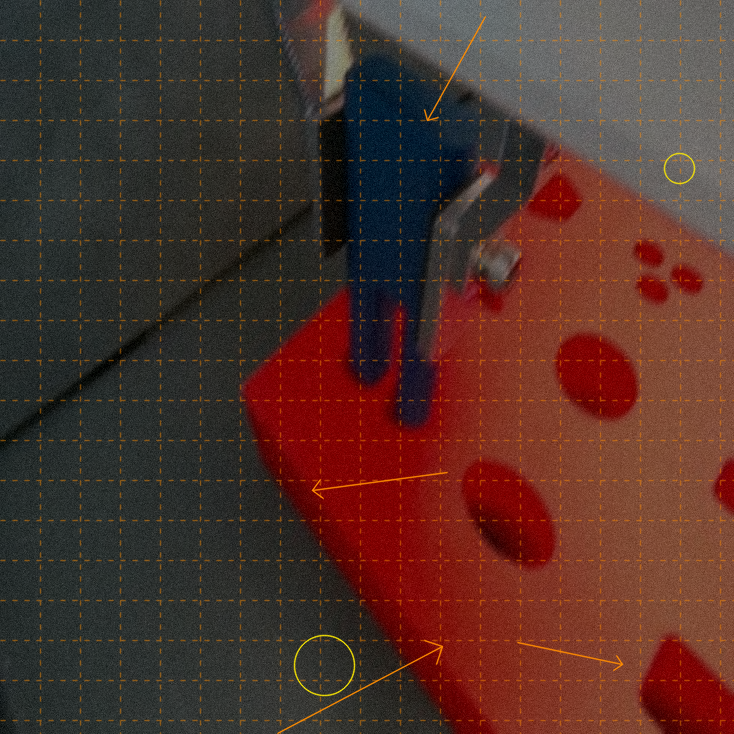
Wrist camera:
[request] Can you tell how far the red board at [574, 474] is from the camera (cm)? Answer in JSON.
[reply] {"estimate_cm": 17.7}
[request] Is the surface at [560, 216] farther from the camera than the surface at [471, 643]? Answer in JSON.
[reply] {"estimate": true}
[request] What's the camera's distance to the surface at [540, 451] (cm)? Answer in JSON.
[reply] {"estimate_cm": 18.2}
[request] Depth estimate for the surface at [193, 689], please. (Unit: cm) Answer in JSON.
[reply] {"estimate_cm": 18.9}
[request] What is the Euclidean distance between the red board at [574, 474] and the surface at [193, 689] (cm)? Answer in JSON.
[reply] {"estimate_cm": 17.2}
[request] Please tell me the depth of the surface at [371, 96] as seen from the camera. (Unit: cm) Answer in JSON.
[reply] {"estimate_cm": 11.4}
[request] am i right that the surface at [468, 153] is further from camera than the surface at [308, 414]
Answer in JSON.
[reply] {"estimate": false}
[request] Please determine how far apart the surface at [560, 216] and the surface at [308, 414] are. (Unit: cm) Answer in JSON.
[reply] {"estimate_cm": 18.3}
